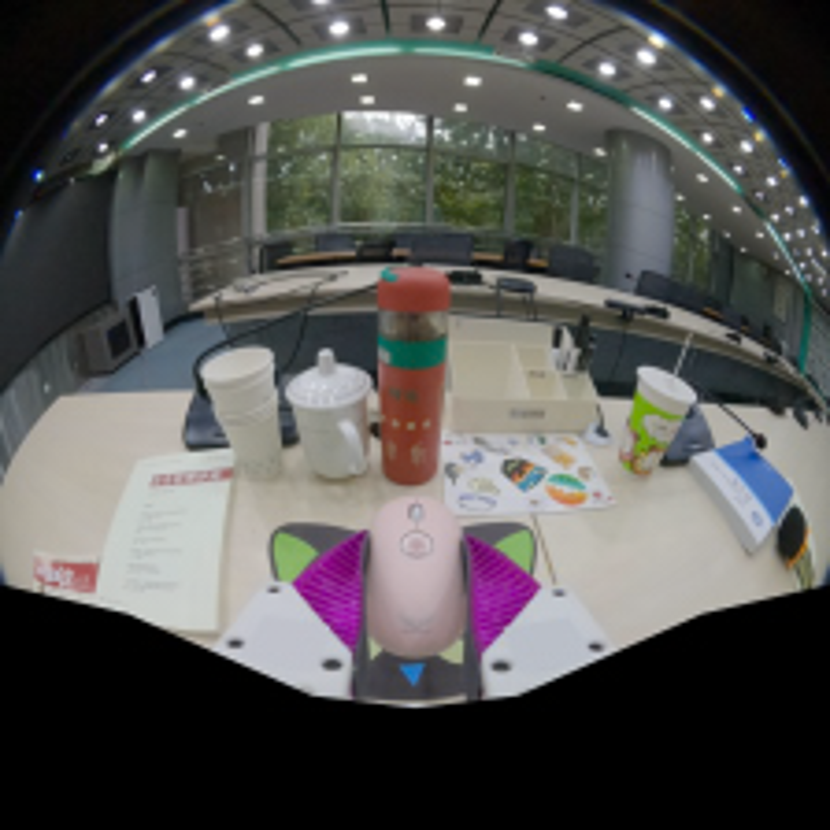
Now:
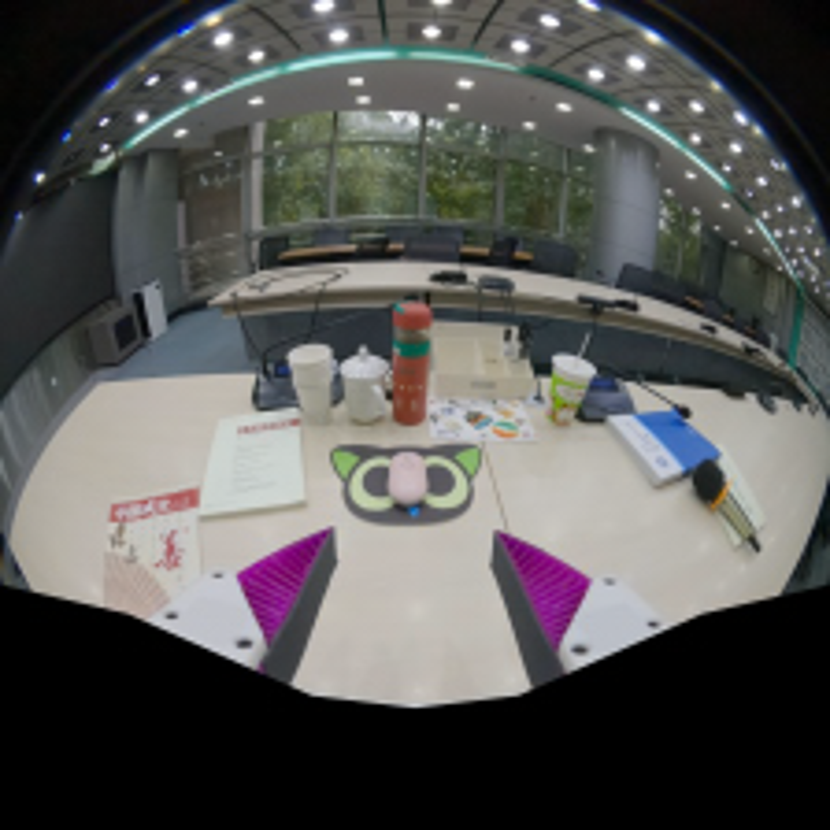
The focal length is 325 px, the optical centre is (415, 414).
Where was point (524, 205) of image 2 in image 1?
[532, 216]
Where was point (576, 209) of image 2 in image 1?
[584, 219]
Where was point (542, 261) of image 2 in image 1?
[557, 268]
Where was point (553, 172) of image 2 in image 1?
[564, 178]
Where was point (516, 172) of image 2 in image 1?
[524, 183]
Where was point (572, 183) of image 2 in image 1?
[581, 191]
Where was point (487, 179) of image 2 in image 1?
[494, 190]
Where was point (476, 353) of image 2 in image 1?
[514, 364]
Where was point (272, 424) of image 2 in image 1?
[195, 474]
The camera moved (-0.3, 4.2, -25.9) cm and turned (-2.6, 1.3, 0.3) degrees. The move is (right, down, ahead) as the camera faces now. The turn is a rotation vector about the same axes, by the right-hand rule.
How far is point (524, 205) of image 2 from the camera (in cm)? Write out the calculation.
Same point in image 1: (532, 216)
Lens distortion: too large to triangulate
Depth by eye ≈ 421.0 cm
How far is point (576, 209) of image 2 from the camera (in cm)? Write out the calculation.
Same point in image 1: (584, 219)
Lens distortion: too large to triangulate
Depth by eye ≈ 410.2 cm
